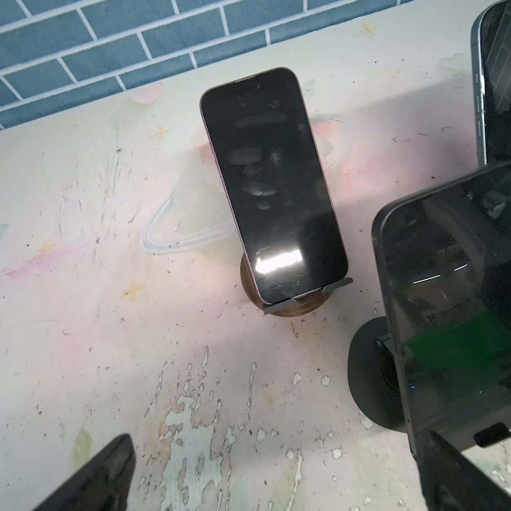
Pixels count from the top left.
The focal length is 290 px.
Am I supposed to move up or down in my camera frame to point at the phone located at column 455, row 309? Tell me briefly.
Up in the wrist-cam view.
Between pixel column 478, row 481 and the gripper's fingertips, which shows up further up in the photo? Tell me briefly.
In the photo, the gripper's fingertips appear further up.
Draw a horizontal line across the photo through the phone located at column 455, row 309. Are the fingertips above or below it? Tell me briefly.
In the photo, the fingertips are below the phone located at column 455, row 309.
